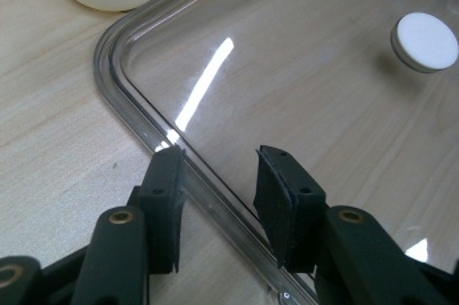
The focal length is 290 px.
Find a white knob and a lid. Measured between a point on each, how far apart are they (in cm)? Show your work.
White knob: pixel (422, 37), depth: about 16.1 cm
Lid: pixel (238, 71), depth: about 14.7 cm
Offset in the image plane: about 10.8 cm
Depth offset = 16.1 - 14.7 = 1.4 cm
Straight-line distance = sqrt(offset in the image plane^2 + depth offset^2) = sqrt(10.8^2 + 1.4^2) = 10.9 cm
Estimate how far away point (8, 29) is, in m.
0.126
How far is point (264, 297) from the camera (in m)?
0.107
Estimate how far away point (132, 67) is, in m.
0.133
